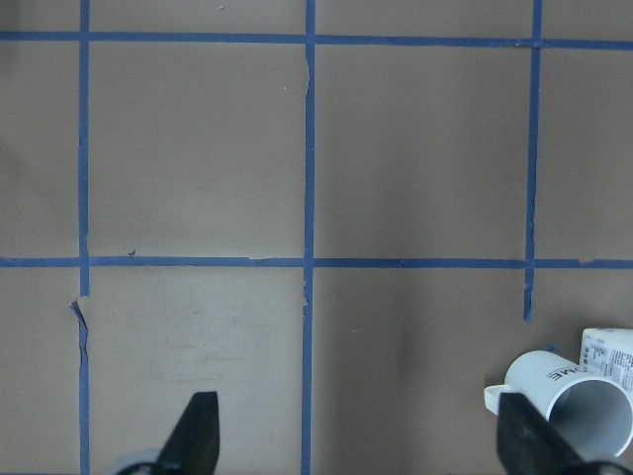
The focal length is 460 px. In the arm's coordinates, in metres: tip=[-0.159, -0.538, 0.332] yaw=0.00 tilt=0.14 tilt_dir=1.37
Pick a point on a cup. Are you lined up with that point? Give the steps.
Cup: pixel (584, 405)
Spot straight below the gripper: (325, 299)
Offset right in the picture ~ 0.259 m
Offset up in the picture ~ -0.111 m
Picture right, in the arm's axes = (cos(yaw), sin(yaw)) = (cos(0.00), sin(0.00)) = (1.000, 0.000)
Picture up, in the arm's axes = (-sin(yaw), cos(yaw)) = (0.000, 1.000)
Move = offset right * picture right + offset up * picture up = 0.259 * (1.000, 0.000) + (-0.111) * (0.000, 1.000) = (0.259, -0.111) m
Goal = tip + move = (-0.159, -0.538) + (0.259, -0.111) = (0.100, -0.649) m
Length of the move = sqrt(0.259**2 + (-0.111)**2) = 0.282 m
Lined up (within 0.02 m)? 0.282 >= 0.02, so no
